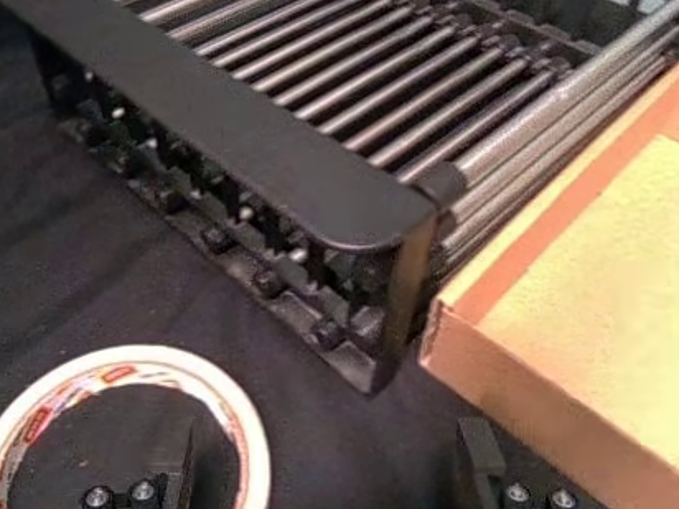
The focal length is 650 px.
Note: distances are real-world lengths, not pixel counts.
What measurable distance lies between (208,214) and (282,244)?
34mm

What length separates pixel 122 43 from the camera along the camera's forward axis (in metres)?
0.218

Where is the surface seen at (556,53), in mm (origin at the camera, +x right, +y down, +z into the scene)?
(120, -112, 364)

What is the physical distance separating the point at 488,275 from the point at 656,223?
114mm

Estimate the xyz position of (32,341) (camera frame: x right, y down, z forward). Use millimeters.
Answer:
(-116, 33, 238)

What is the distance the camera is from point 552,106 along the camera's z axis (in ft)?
0.720

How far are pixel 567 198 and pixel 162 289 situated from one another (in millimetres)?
164

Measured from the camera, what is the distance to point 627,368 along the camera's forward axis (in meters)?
0.241

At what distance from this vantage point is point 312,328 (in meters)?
0.231

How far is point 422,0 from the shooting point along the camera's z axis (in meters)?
0.393

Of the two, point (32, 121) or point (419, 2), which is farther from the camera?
point (419, 2)

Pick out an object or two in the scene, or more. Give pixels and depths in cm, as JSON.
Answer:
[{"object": "white tape", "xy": [124, 369], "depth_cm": 22.5}, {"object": "brown box", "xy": [630, 333], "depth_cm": 25.1}]

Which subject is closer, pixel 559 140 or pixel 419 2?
pixel 559 140

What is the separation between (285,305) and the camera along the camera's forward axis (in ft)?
0.821

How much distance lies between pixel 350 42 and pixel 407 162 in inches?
3.75

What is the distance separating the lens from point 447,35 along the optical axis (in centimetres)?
37.3

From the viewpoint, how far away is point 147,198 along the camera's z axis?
28.5 cm

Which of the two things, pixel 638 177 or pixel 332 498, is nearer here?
pixel 332 498
